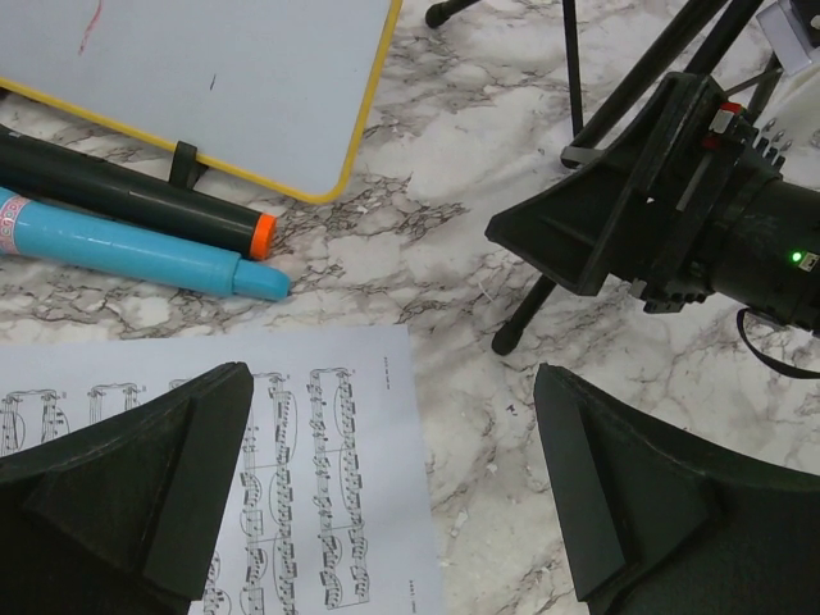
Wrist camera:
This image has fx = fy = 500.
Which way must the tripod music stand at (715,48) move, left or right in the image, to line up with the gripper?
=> left
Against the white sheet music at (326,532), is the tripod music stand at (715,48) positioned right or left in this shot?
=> right
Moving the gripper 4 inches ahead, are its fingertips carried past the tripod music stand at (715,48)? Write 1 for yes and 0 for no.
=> 0
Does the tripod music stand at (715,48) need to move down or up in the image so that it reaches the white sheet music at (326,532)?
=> down
